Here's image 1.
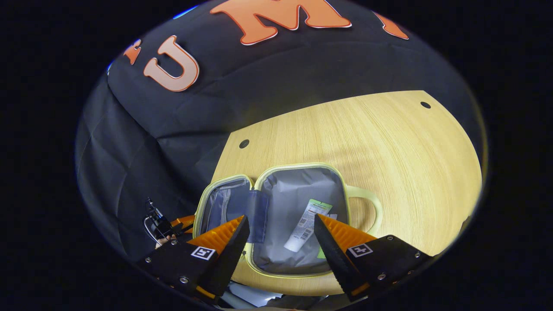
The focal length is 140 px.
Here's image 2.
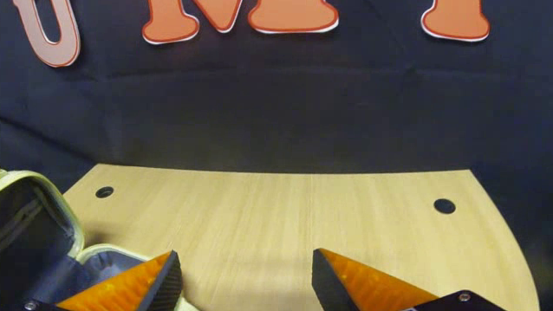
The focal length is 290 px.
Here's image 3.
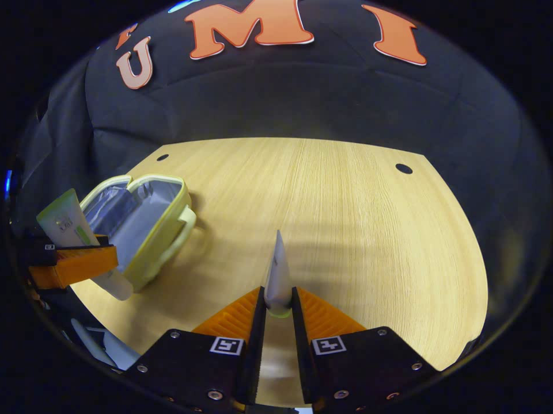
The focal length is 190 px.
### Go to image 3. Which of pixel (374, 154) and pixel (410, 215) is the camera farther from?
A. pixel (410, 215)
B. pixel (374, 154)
B

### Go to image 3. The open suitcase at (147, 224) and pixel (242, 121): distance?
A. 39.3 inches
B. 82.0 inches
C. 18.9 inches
C

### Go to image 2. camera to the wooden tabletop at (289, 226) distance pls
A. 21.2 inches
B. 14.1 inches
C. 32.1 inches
A

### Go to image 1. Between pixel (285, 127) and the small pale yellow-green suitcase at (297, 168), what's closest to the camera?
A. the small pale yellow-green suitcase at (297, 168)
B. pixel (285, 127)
A

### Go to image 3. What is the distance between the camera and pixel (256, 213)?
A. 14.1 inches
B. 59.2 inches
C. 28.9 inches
A

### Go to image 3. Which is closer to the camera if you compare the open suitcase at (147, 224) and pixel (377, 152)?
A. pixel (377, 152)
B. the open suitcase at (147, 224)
B

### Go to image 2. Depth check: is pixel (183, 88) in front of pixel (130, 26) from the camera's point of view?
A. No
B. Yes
A

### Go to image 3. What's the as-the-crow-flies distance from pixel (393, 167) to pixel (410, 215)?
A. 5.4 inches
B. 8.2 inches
B

